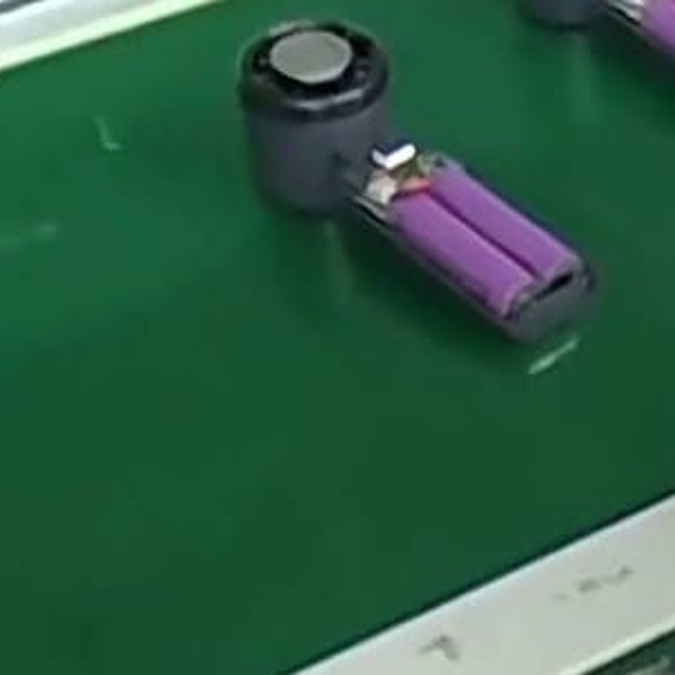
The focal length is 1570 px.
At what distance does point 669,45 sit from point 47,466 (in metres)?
0.31

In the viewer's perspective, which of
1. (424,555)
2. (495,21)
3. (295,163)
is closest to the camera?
(295,163)

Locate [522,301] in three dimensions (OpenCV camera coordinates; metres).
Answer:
(0.062, -0.012, 0.523)

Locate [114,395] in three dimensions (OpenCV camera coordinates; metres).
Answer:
(-0.091, 0.024, 0.649)

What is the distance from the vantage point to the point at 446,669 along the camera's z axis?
0.42 m

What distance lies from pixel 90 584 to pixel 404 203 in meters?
0.22

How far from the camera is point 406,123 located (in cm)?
80.9

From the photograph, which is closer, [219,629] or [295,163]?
[295,163]

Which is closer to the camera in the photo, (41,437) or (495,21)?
(41,437)

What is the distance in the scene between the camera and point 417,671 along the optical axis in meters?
0.42

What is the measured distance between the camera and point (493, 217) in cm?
54.4

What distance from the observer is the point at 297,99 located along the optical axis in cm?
57.8

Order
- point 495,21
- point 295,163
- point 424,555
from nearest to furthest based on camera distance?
point 295,163 → point 424,555 → point 495,21

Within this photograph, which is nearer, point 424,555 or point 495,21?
point 424,555

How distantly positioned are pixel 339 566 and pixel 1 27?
30.6cm

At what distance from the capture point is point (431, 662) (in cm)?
42.4

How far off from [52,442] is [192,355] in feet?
0.22

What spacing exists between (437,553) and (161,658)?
0.12 metres

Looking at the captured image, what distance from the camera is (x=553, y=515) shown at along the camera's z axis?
2.081ft

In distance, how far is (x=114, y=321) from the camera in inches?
25.35

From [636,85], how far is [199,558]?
0.27 metres

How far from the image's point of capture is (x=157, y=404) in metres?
0.65

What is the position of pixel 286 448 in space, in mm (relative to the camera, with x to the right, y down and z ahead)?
(-21, 46, 649)
